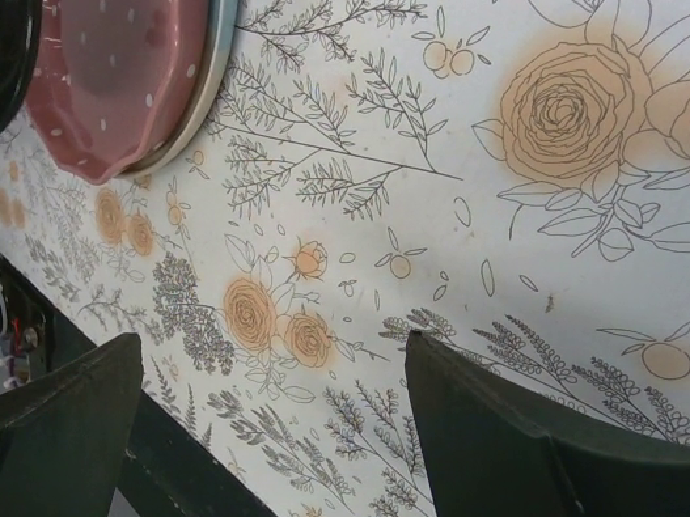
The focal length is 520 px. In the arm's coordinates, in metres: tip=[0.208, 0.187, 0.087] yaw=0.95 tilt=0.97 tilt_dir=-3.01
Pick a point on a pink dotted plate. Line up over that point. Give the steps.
Pink dotted plate: at (125, 20)
Going straight down, the gripper lands at: (410, 296)
Offset right in the picture ≈ -0.161 m
Offset up in the picture ≈ 0.122 m
Picture right, in the arm's axes = (cos(yaw), sin(yaw)) = (cos(0.95), sin(0.95)) = (0.582, 0.813)
Picture up, in the arm's axes = (-sin(yaw), cos(yaw)) = (-0.813, 0.582)
Move = offset right * picture right + offset up * picture up = -0.161 * (0.582, 0.813) + 0.122 * (-0.813, 0.582) = (-0.193, -0.060) m
Goal = tip + move = (0.208, 0.187) + (-0.193, -0.060) = (0.015, 0.127) m
Length of the move = sqrt((-0.193)^2 + (-0.060)^2) = 0.202 m
Already lined up (within 0.02 m)? 0.202 >= 0.02, so no
